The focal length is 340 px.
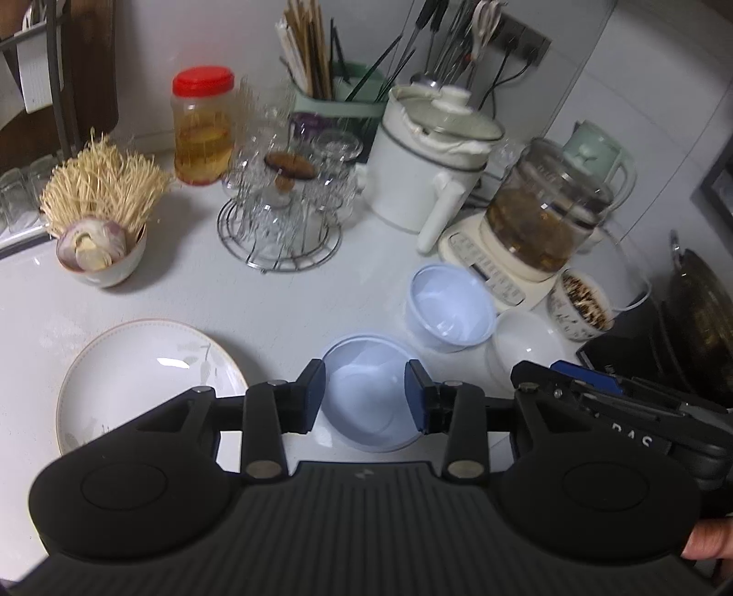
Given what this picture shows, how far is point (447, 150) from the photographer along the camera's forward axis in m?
0.40

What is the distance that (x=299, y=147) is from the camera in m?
0.37

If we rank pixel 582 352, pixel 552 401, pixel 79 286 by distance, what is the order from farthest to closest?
pixel 582 352 > pixel 79 286 > pixel 552 401

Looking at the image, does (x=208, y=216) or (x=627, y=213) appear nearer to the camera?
(x=208, y=216)

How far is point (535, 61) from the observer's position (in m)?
0.63

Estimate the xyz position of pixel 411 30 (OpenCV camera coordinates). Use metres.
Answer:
(0.082, -0.468, 0.491)

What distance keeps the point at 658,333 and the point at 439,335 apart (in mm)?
479

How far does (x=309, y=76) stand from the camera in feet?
1.33

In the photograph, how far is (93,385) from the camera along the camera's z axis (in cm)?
23.6

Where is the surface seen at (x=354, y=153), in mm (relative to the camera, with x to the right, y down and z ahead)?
(-13, -159, 381)

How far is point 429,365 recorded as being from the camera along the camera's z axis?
0.39 m

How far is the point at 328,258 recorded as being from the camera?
437mm

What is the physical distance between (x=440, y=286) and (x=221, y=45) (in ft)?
1.58

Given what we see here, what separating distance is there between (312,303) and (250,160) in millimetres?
186

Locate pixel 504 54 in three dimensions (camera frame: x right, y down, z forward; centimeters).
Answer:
(31.1, -52.5, 59.2)

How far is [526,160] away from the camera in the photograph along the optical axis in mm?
403

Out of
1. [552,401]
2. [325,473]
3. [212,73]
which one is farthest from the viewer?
[212,73]

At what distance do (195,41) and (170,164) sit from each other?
0.674 feet

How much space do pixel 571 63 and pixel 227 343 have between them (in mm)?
1043

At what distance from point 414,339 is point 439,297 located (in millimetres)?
80

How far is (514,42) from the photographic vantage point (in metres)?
0.57

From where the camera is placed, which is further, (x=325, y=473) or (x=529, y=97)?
(x=529, y=97)

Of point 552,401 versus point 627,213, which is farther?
point 627,213
